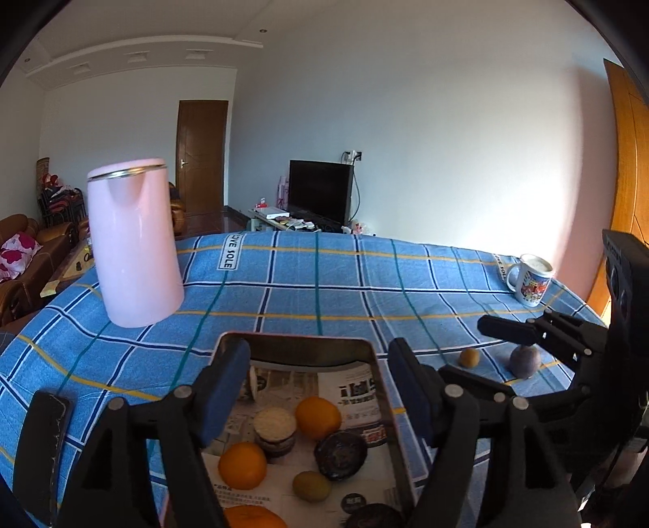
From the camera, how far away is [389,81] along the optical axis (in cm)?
123.8

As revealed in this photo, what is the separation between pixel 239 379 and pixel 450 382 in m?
0.115

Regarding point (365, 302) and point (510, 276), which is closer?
point (365, 302)

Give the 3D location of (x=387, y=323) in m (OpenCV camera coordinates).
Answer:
(0.099, 0.064, 0.338)

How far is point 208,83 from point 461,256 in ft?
14.898

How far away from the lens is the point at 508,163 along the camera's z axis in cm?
85.9

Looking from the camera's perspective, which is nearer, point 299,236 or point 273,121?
point 299,236

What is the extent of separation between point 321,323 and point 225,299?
0.150m

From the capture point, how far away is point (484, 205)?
3.413ft

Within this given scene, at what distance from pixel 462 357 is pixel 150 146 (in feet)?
14.261

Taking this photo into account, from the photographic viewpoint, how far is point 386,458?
0.158 meters

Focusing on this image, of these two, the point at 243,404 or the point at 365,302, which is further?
the point at 365,302

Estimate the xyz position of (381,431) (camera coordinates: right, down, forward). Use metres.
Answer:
(0.055, 0.132, 0.178)

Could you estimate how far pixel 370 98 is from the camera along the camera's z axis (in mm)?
1402

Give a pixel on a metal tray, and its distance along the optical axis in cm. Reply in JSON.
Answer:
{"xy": [379, 390], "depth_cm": 19.9}

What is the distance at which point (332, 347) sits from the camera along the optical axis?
23.8cm

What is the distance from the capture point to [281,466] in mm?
150

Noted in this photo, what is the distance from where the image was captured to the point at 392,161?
143.5 centimetres
